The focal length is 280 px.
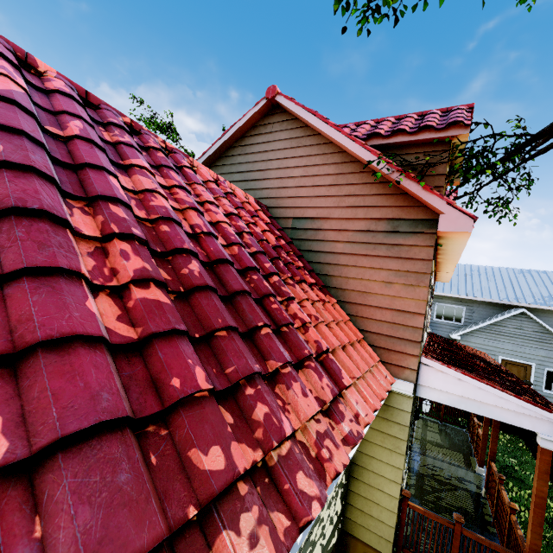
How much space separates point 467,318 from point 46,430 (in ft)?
83.2

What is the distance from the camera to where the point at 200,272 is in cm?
245

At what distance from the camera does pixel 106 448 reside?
1092 mm

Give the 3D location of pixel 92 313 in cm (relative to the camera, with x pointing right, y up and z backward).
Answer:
(-96, -19, -145)

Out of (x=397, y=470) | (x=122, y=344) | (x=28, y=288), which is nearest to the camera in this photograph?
(x=28, y=288)

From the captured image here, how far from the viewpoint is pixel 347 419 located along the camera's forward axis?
2.70 meters

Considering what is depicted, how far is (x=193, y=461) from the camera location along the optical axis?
135cm

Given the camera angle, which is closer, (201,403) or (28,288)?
(28,288)

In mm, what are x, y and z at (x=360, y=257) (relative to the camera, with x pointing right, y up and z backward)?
(1725, 380, -5660)

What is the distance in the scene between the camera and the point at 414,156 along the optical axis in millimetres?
5809

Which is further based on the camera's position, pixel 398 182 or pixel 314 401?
pixel 398 182

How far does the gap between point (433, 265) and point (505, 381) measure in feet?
8.62

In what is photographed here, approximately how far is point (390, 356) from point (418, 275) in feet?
5.25

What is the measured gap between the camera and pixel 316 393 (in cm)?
273

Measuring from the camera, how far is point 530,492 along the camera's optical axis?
26.3ft

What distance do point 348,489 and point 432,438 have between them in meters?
6.16

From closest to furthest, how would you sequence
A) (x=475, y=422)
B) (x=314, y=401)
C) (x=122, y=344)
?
(x=122, y=344)
(x=314, y=401)
(x=475, y=422)

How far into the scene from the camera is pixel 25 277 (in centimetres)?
133

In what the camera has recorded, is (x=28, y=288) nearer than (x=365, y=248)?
Yes

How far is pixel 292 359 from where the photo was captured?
2.83 meters

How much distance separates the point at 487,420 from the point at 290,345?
8382mm

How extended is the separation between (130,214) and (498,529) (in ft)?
28.4

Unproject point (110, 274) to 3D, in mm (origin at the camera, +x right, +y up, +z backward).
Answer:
(-1079, 14, -1793)
